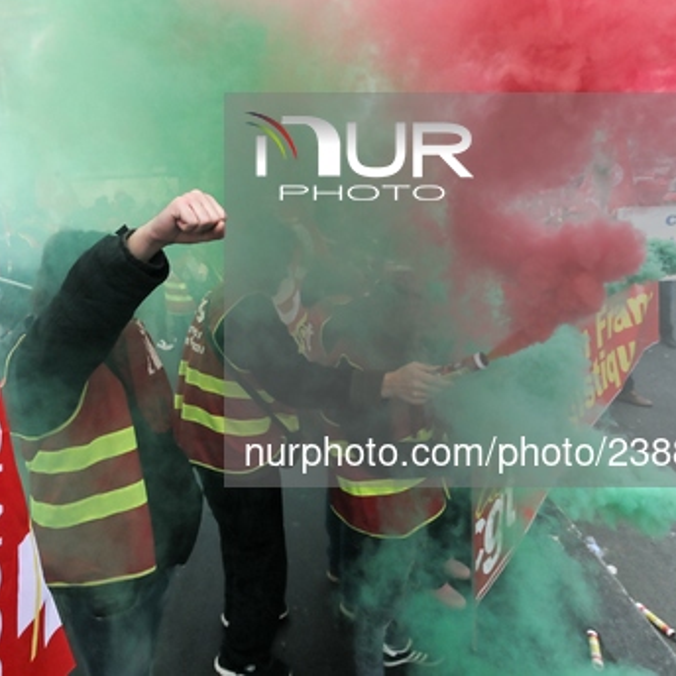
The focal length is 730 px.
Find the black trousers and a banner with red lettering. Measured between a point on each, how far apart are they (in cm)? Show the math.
Black trousers: pixel (250, 563), depth ≈ 251.1 cm
Banner with red lettering: pixel (606, 386), depth ≈ 254.0 cm
Difference across the image ≈ 138.1 cm
Depth difference = 254.0 − 251.1 = 2.9 cm
Straight-line distance = √(difference across the image² + depth difference²) = √(138.1² + 2.9²) = 138.1 cm
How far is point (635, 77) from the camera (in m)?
2.059
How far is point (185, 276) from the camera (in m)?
2.467
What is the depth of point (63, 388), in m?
2.133
